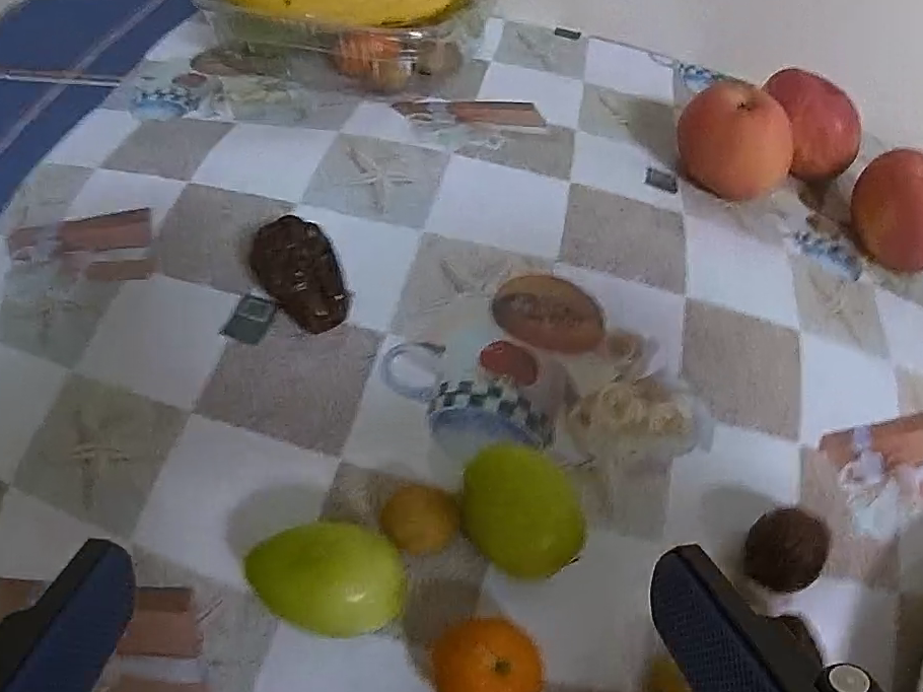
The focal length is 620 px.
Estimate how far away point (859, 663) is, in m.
0.189
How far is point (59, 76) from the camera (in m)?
0.411
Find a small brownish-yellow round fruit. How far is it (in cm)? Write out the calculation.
Location: (418, 515)
Opposite edges: (393, 493), (448, 541)
Apparent span = √((448 − 393)² + (541 − 493)²) = 73 px
Physical span ≈ 2.6 cm
Depth = focal length × physical span / apparent span = 620 × 2.6 / 73 = 22.1 cm
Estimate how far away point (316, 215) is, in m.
0.313
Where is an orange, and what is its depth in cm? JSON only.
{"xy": [486, 662], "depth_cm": 17.8}
